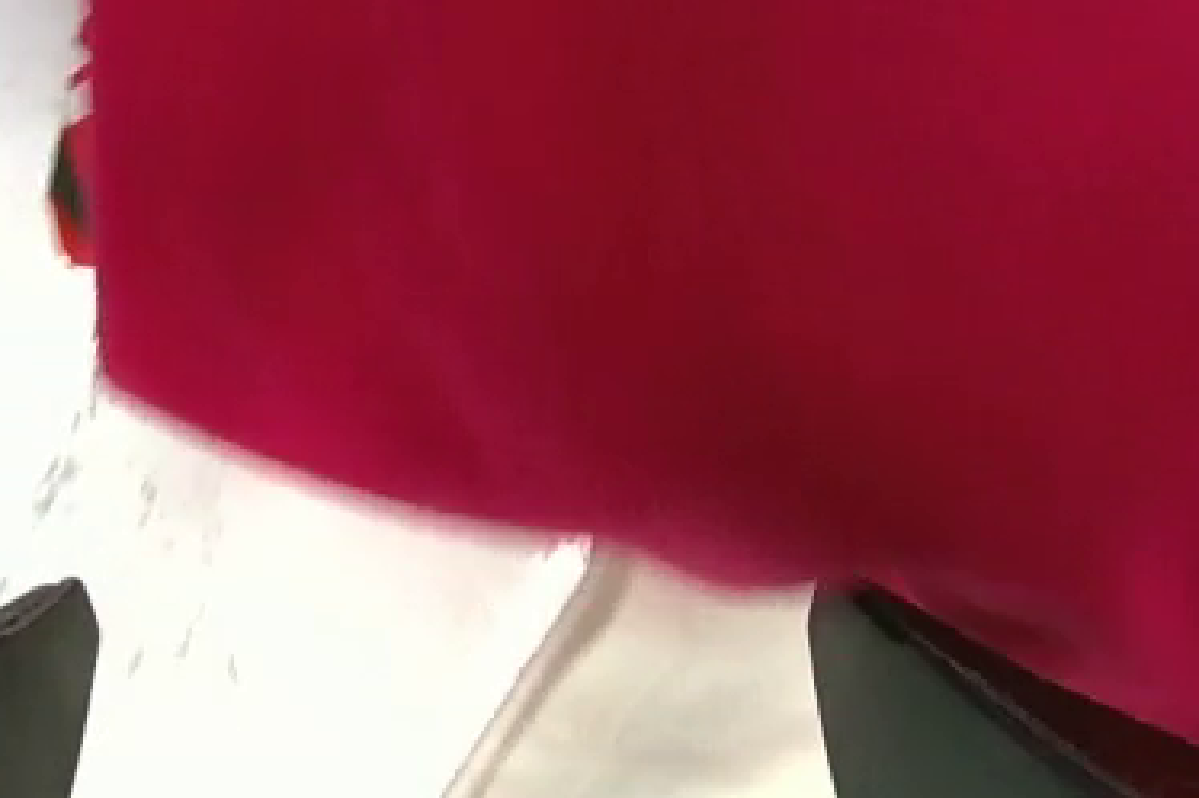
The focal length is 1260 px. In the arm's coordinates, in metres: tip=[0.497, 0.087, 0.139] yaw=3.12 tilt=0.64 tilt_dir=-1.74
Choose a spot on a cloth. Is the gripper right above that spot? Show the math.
Cloth: pixel (796, 129)
Spot straight below the gripper: (390, 403)
Gap right in the image ≈ 0.033 m
Gap up in the image ≈ 0.055 m
Image right, in the arm's axes = (cos(yaw), sin(yaw)) = (cos(3.12), sin(3.12)) = (-1.000, 0.022)
Image up, in the arm's axes = (-sin(yaw), cos(yaw)) = (-0.022, -1.000)
Move = gap right × image right + gap up × image up = 0.033 × (-1.000, 0.022) + 0.055 × (-0.022, -1.000) = (-0.034, -0.054) m
New position = tip + move = (0.497, 0.087) + (-0.034, -0.054) = (0.463, 0.033) m
Distance to move = √((-0.034)² + (-0.054)²) = 0.064 m
Lined up (within 0.02 m)? 0.064 ≥ 0.02, so no
